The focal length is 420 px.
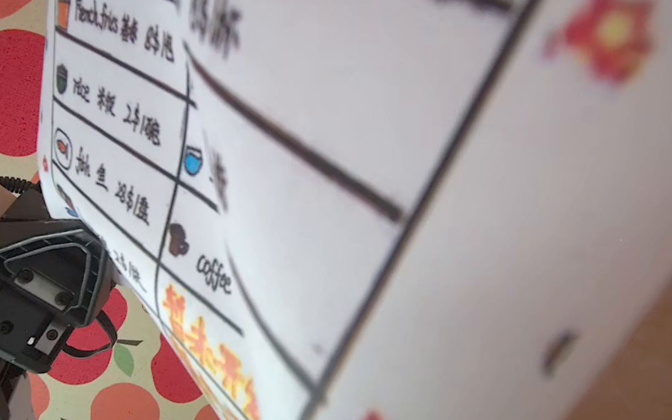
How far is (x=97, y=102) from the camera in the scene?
4.80 inches

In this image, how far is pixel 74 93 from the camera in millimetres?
130

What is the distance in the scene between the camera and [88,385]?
29.26 inches

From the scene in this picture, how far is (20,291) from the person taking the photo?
209mm

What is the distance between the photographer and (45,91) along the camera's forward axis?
149 mm

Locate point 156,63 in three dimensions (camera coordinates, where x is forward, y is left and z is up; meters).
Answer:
(0.107, 0.046, 0.034)

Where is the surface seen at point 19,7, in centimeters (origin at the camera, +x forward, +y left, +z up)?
(66.8, 51.5, 30.3)

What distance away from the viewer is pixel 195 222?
0.327 ft

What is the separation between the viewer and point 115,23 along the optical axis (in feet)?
0.371

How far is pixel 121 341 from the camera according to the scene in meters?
0.769

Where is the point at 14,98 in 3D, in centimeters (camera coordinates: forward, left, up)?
(67.2, 53.7, 17.1)

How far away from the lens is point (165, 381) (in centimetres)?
81.3
